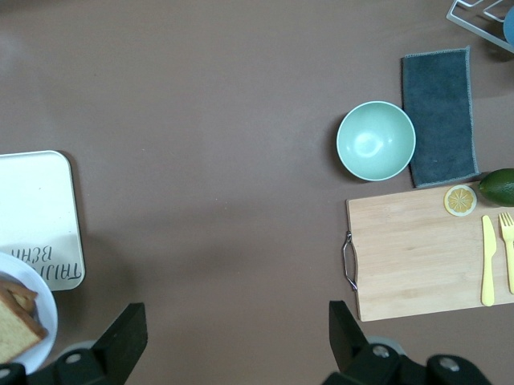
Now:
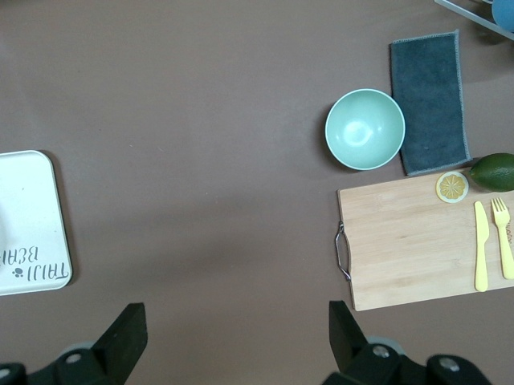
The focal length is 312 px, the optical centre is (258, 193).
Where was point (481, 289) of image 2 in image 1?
[487, 304]
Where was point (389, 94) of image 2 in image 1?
[400, 106]
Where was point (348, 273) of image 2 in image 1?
[354, 283]
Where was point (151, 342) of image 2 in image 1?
[155, 347]
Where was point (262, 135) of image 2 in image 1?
[273, 143]
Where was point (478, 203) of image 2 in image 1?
[486, 217]
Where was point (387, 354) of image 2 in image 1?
on the gripper
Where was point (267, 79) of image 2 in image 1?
[280, 89]
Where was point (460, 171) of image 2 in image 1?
[468, 185]
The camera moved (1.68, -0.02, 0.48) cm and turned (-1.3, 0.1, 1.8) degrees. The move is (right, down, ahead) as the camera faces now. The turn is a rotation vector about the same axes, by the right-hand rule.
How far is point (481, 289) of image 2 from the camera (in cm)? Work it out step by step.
Same point in image 1: (487, 304)
Lens distortion: small
Without the rotation = (487, 304) rotated by (1.3, -0.1, -1.8) degrees = (488, 289)
Disparity in x = 488 - 481 = 7 px, too small to triangulate
Depth: about 58.5 cm
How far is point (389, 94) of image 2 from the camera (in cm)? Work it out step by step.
Same point in image 1: (400, 106)
Lens distortion: small
Without the rotation = (400, 106) rotated by (1.3, -0.1, -1.8) degrees = (397, 94)
Disparity in x = 397 - 389 = 8 px, too small to triangulate
Depth: about 56.0 cm
